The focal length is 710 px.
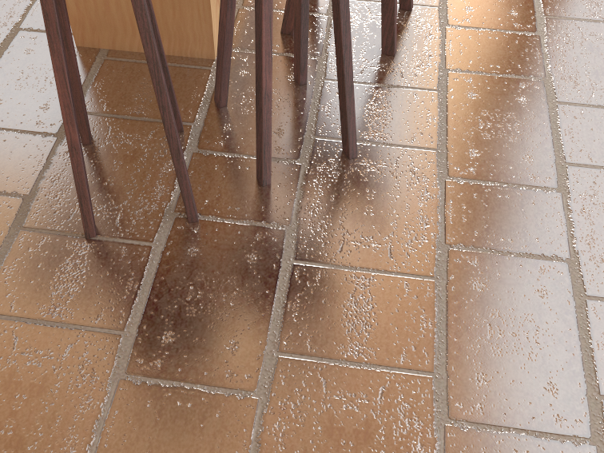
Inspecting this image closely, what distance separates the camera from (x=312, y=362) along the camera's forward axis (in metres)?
1.84

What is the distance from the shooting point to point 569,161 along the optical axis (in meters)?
2.32

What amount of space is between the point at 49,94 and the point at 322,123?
0.97 metres

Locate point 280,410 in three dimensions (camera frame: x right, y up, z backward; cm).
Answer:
(-5, -45, -175)

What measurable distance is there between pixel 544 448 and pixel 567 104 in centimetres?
129

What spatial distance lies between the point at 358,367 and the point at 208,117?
1050 millimetres

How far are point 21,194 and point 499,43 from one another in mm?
1810

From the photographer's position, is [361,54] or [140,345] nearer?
[140,345]

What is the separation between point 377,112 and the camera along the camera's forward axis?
2.45 m

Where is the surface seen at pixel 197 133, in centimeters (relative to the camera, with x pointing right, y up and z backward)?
(-35, 31, -236)

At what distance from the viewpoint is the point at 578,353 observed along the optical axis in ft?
6.16

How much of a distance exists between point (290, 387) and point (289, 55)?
134cm

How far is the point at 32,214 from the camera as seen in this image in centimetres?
213

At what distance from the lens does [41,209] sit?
2.14 m

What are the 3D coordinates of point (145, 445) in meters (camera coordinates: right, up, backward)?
(-0.37, -0.52, -1.69)

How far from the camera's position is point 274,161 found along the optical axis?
2.29 meters

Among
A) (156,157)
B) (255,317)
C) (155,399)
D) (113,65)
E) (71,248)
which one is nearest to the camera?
(155,399)

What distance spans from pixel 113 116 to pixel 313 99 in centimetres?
70

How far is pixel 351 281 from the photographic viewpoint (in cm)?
200

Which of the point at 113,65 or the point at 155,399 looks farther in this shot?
the point at 113,65

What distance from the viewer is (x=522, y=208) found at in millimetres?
2188

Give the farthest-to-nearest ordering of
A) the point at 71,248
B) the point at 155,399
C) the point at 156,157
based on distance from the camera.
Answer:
the point at 156,157 > the point at 71,248 > the point at 155,399

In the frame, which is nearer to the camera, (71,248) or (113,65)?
(71,248)
